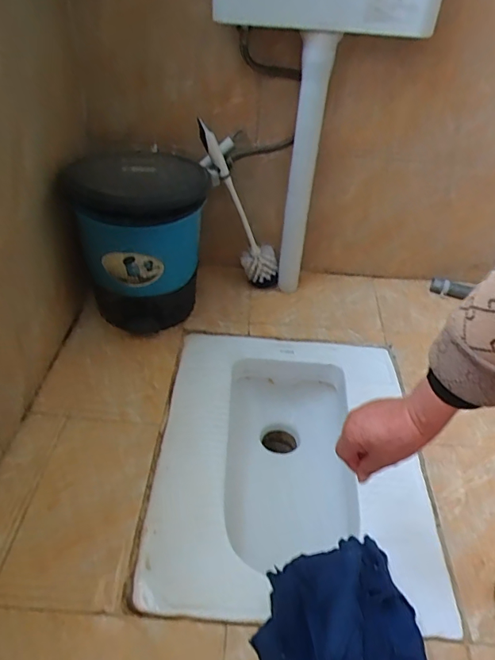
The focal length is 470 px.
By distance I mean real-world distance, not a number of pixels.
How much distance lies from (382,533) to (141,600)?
1.157 feet

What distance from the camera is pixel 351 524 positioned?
98.8 cm

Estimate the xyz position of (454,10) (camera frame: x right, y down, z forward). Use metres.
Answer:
(0.323, -0.498, 0.732)

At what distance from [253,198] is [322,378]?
16.83 inches

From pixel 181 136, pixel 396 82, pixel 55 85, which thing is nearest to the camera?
pixel 55 85

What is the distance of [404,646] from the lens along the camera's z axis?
1.704ft

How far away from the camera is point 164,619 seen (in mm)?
590

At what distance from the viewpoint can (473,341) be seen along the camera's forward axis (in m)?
0.386

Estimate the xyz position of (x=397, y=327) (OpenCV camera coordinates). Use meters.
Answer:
(0.331, -0.006, 1.036)

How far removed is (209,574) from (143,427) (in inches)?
10.99

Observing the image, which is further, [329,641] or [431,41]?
[431,41]

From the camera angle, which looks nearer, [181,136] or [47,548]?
[47,548]

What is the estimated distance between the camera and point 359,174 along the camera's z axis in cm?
94.9

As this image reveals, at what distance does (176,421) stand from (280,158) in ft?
1.973

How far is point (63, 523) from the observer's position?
0.674 m

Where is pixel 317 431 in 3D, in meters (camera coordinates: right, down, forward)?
(0.155, 0.226, 1.041)

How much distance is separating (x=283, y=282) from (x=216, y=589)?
68.4cm

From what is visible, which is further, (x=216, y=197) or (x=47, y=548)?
(x=216, y=197)

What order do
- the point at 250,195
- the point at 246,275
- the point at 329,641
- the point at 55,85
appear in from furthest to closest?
the point at 246,275 > the point at 250,195 > the point at 55,85 > the point at 329,641

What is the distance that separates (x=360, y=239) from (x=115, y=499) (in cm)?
74.7

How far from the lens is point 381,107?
843 mm

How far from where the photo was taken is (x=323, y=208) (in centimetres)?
101.5

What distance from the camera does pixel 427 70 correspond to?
31.46 inches
